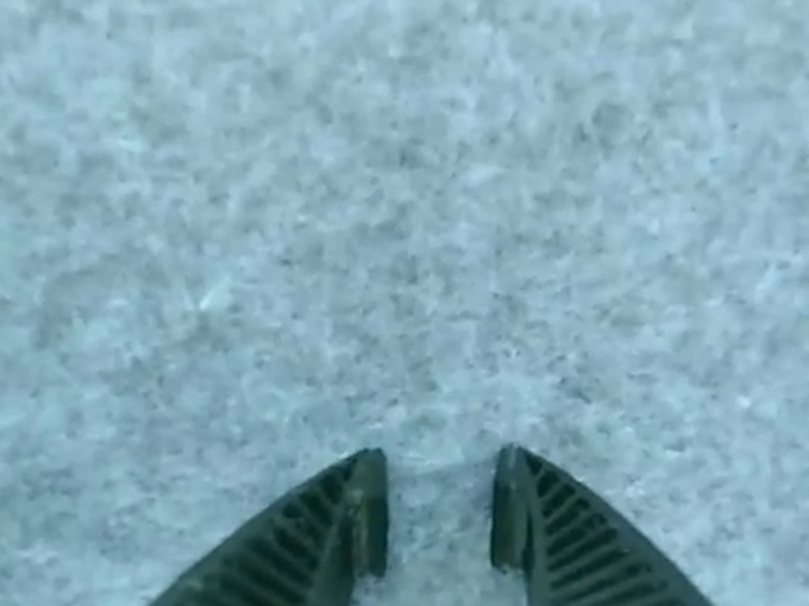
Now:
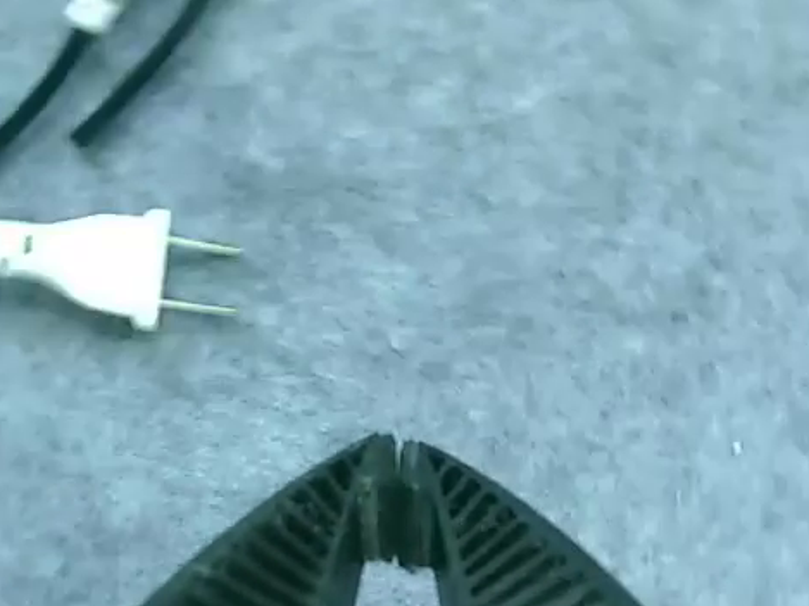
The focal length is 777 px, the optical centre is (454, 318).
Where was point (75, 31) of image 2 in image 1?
out of view
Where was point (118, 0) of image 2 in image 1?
out of view
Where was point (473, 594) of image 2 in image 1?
on the gripper
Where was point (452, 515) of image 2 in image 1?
on the gripper
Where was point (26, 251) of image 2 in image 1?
out of view
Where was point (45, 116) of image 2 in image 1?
out of view
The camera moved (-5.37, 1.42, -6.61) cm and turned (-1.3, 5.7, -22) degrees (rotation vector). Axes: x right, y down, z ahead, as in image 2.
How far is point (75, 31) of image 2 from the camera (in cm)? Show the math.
Match in image 1: out of view, so can't triangulate
Depth by eye: about 15.1 cm
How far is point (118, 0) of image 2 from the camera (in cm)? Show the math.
Match in image 1: out of view, so can't triangulate
Depth by eye: about 14.8 cm
